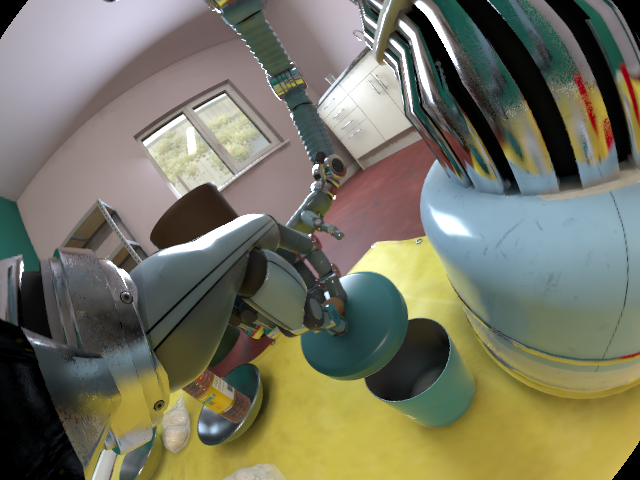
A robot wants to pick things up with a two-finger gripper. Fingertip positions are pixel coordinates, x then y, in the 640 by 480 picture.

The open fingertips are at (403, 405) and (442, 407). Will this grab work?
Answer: No

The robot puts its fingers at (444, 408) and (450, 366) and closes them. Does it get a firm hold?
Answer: No

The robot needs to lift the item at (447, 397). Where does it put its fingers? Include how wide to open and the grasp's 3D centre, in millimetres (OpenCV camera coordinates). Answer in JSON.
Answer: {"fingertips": [[419, 389], [424, 425]], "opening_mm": 45, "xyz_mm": [104, 169, 171]}

